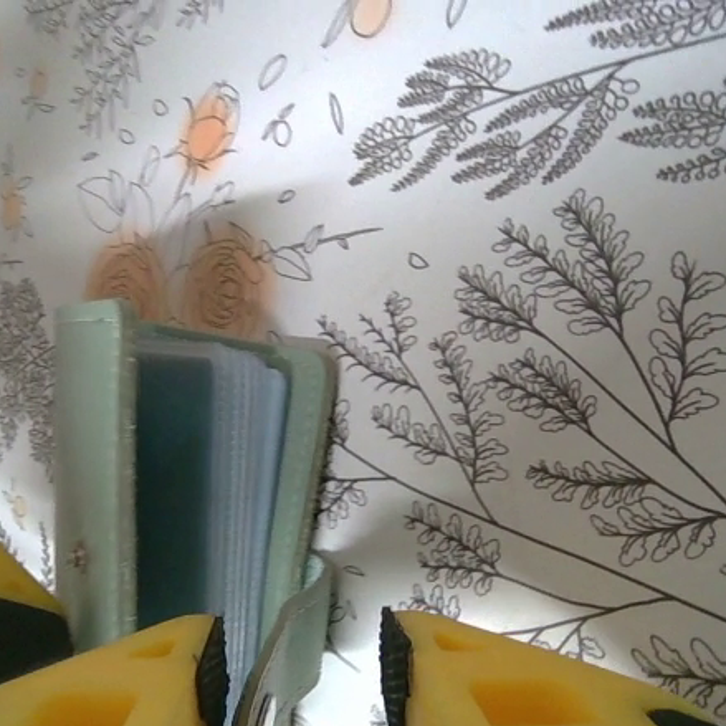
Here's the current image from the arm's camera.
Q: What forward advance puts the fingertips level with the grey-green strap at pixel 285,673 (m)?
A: 0.02 m
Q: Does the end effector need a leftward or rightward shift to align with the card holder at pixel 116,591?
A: Left
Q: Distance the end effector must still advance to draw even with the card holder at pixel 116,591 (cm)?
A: 3 cm
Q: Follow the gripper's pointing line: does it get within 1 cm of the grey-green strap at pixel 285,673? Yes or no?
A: No
